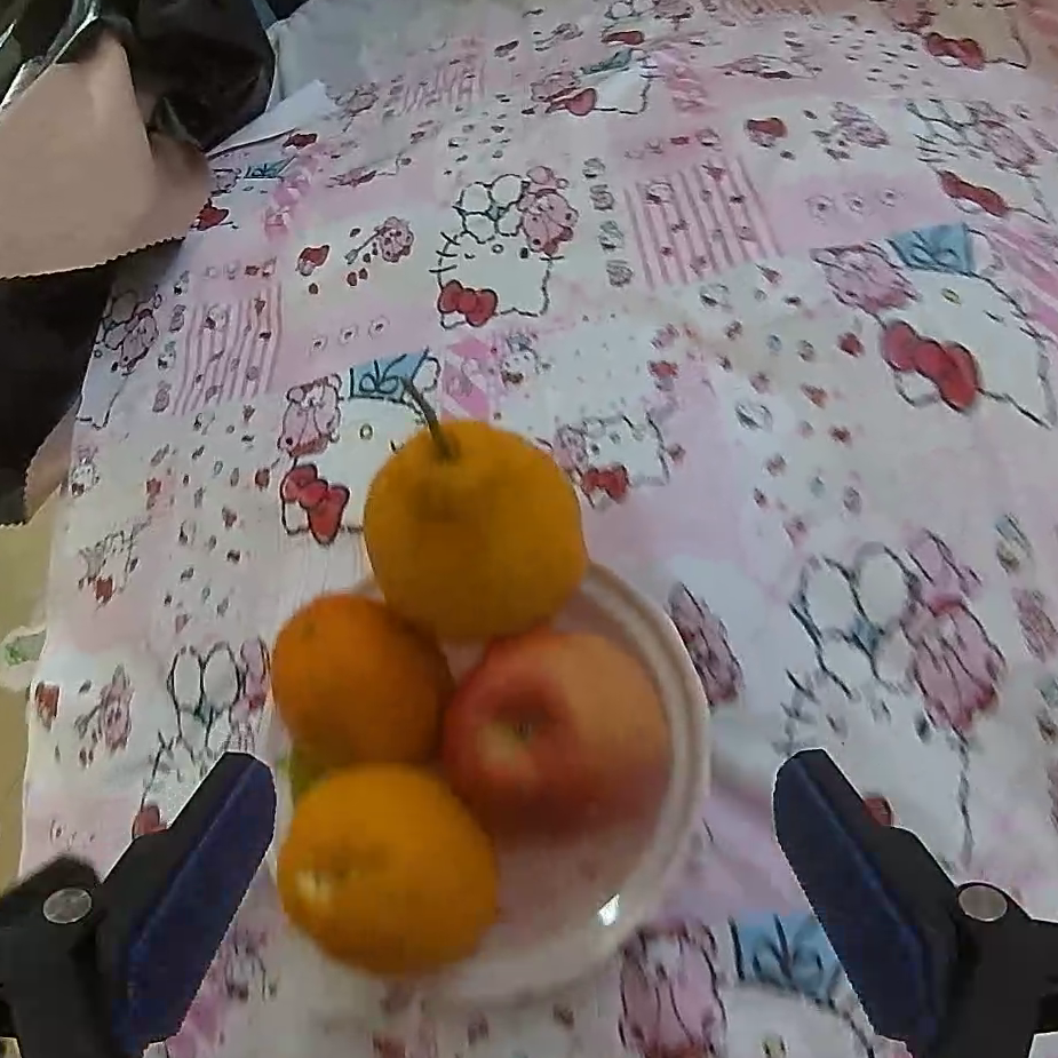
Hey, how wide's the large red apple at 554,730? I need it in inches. Around 3.2 in across.
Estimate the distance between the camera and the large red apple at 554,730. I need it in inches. Roughly 9.0 in.
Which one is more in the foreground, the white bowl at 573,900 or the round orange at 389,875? It looks like the round orange is nearer.
